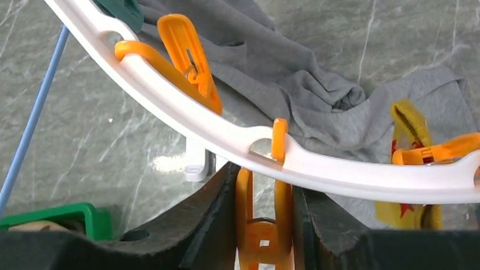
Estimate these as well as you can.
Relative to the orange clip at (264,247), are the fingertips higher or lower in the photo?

Higher

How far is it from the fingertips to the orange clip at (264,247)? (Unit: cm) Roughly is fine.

About 4 centimeters

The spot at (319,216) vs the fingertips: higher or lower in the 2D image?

Lower

